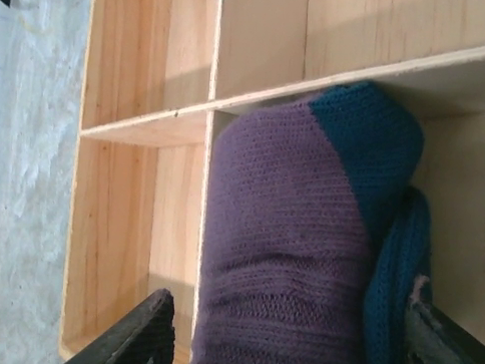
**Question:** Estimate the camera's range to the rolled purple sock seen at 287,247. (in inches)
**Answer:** 4

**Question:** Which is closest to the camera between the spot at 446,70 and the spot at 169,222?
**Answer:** spot at 446,70

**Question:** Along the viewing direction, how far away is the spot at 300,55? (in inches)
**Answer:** 6

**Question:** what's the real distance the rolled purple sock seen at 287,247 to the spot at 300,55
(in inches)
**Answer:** 4

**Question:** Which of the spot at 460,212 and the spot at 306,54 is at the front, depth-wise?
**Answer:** spot at 460,212

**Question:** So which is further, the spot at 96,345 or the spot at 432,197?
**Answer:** spot at 432,197

